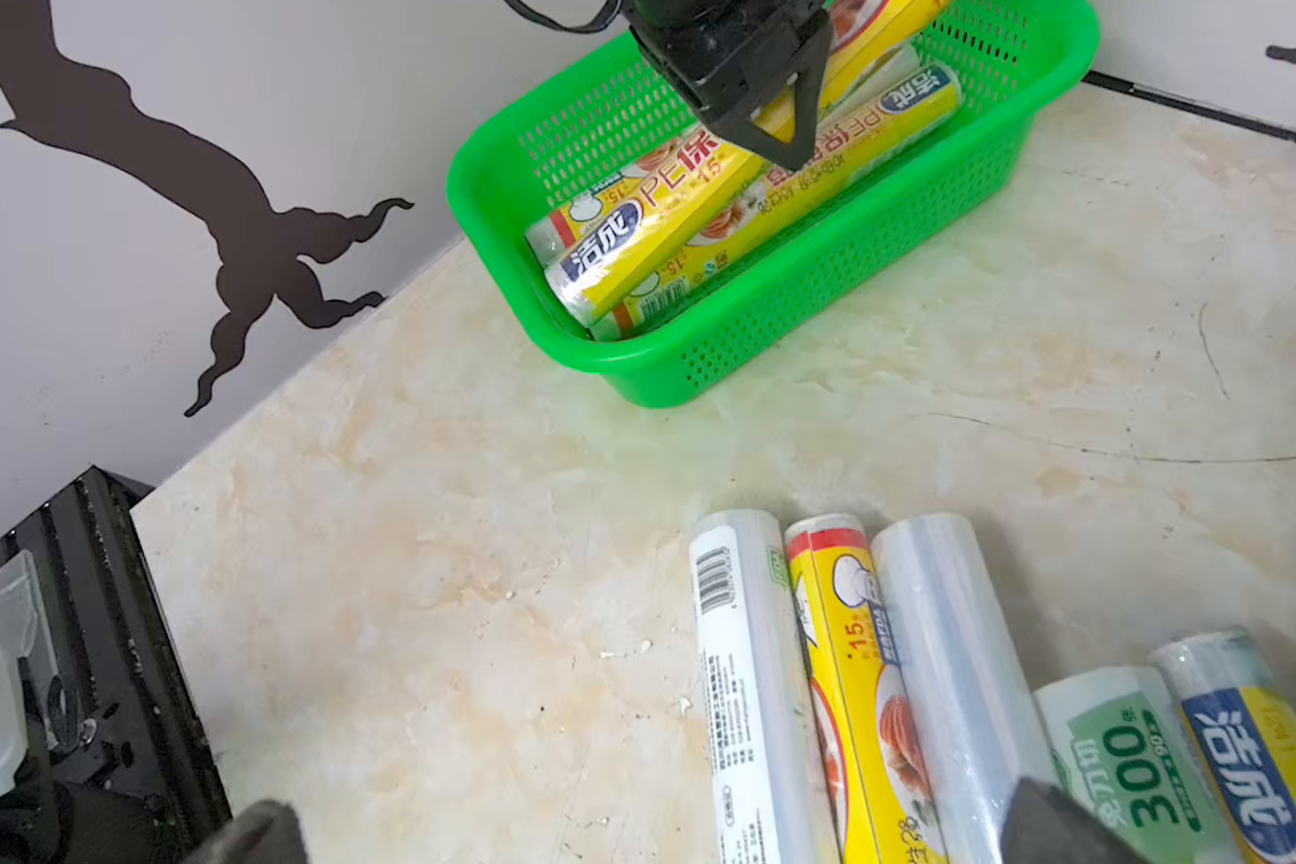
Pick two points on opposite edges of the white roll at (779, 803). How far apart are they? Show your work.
Real size ~ 4.6 cm
Edge pixels: (713, 810), (829, 799)
Apparent size = sqrt((829 - 713)**2 + (810 - 799)**2) = 117 px
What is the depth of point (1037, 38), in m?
0.447
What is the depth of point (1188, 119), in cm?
47.8
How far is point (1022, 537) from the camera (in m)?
0.364
